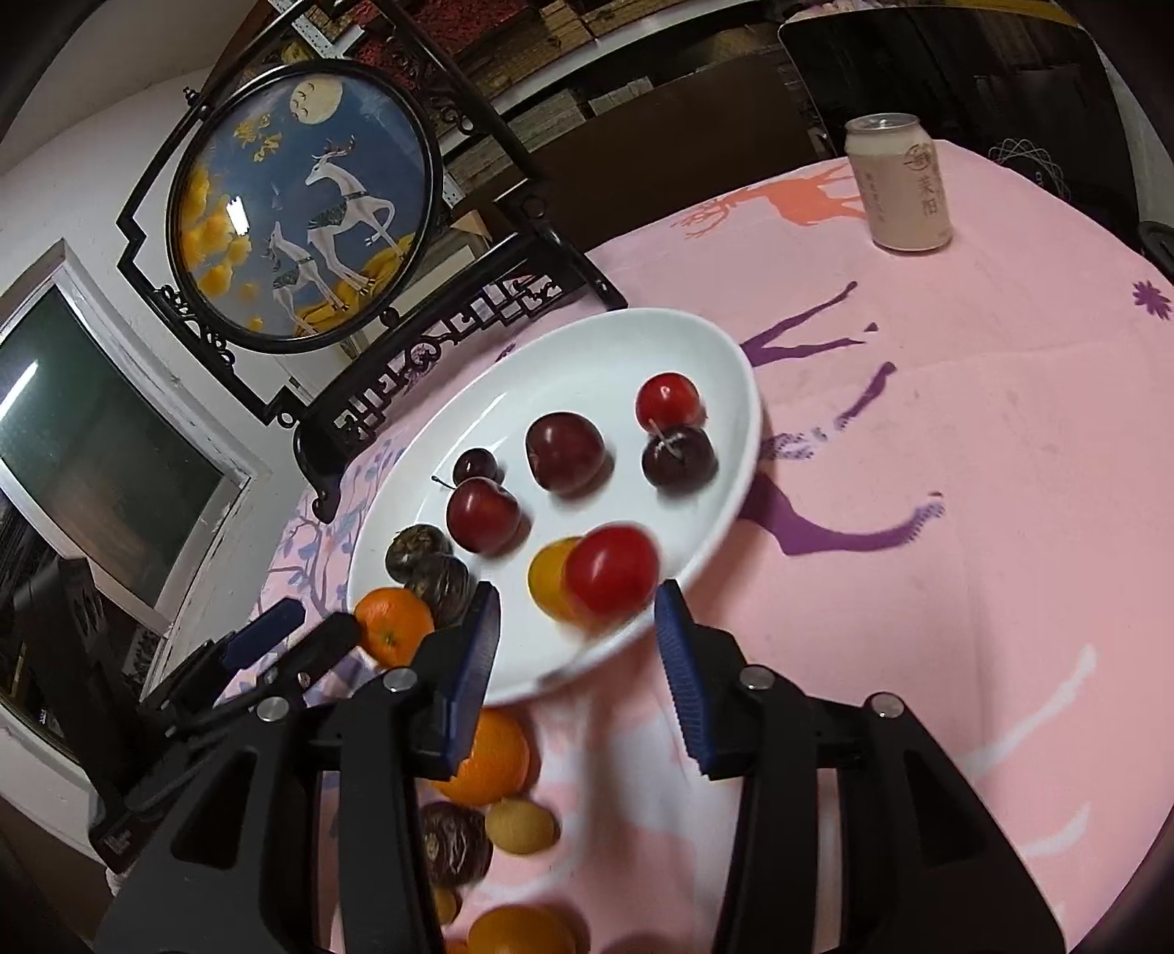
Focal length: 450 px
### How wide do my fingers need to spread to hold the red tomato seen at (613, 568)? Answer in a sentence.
Measured across, the red tomato seen at (613, 568) comes to 3.2 cm.

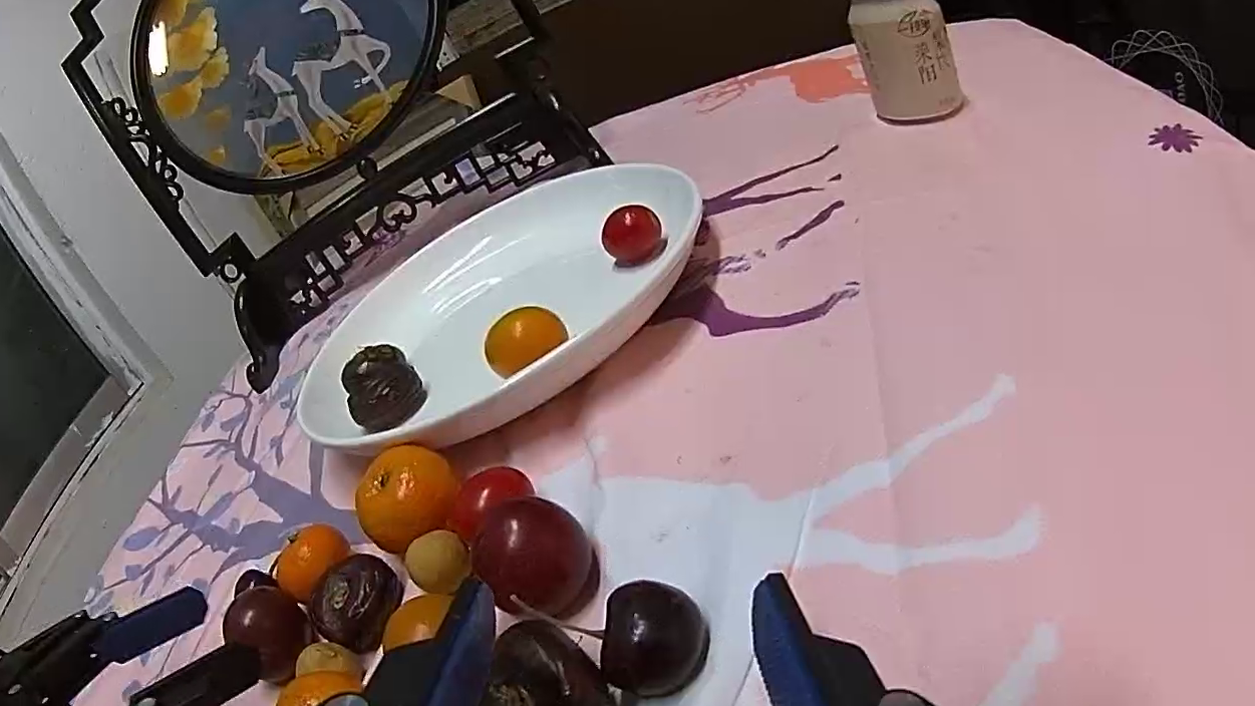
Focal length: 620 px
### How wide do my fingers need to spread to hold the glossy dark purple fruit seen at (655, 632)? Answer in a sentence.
Measured across, the glossy dark purple fruit seen at (655, 632) comes to 2.7 cm.

